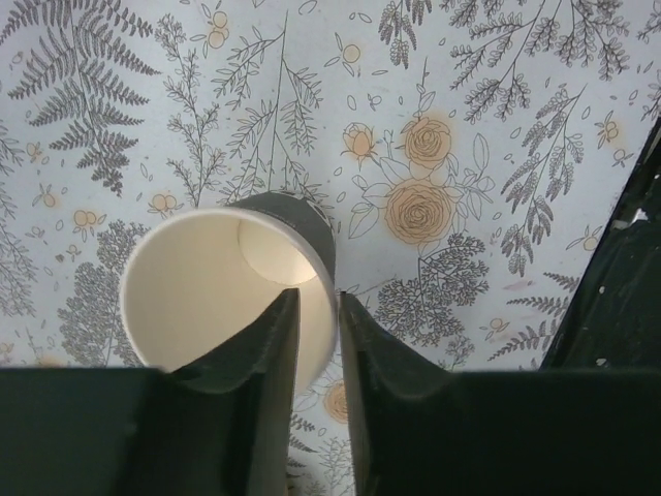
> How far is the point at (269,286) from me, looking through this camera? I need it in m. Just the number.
0.253
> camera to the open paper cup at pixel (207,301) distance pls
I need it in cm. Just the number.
20.1
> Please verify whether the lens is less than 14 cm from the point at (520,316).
no
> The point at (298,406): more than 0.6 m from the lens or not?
no
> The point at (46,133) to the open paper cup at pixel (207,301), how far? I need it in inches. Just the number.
6.5
